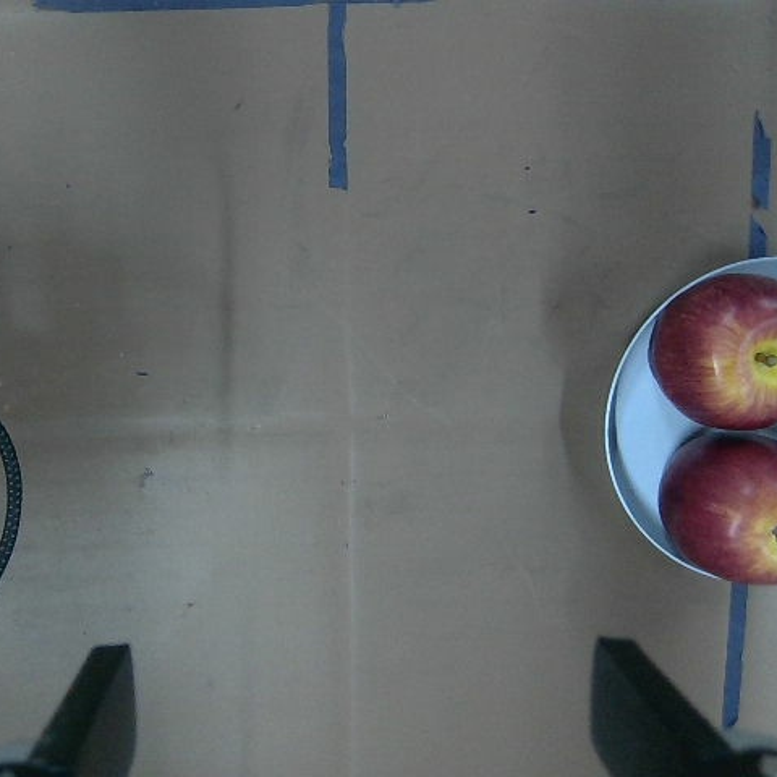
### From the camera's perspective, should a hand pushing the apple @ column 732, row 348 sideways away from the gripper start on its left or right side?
left

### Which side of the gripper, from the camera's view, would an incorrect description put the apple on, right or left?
left

